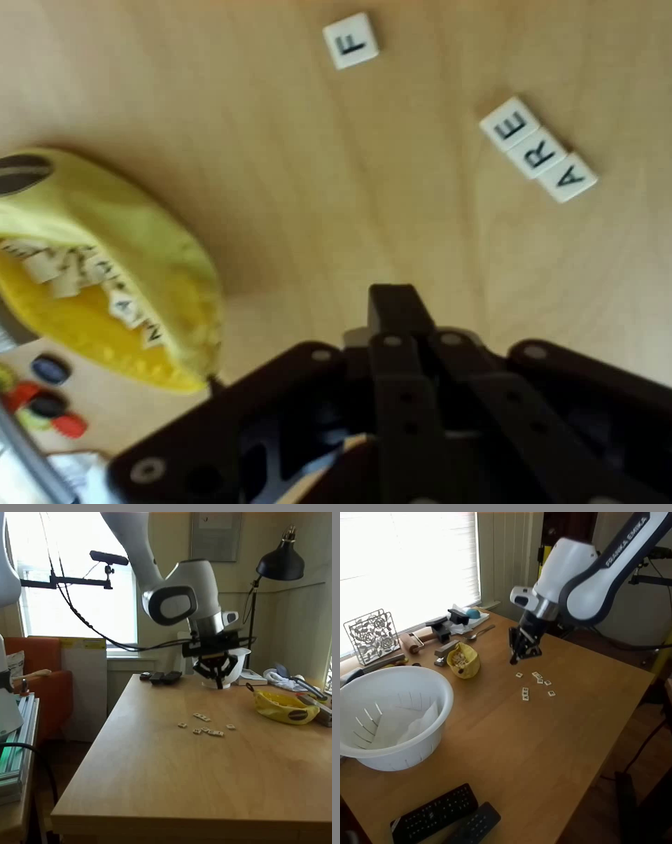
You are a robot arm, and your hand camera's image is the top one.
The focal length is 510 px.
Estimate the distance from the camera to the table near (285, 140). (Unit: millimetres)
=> Somewhere near 250 millimeters.
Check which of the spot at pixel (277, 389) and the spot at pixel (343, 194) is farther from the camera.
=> The spot at pixel (343, 194), by depth.
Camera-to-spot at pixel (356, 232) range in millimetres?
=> Somewhere near 275 millimeters.
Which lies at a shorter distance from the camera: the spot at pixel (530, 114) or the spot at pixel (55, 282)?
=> Pretty sure it's the spot at pixel (530, 114).
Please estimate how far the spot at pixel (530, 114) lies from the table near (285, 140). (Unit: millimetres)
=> Close to 110 millimeters.
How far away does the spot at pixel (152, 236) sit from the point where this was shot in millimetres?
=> Roughly 272 millimeters from the viewpoint.
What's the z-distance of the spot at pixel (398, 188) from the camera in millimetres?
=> Estimated at 255 millimeters.
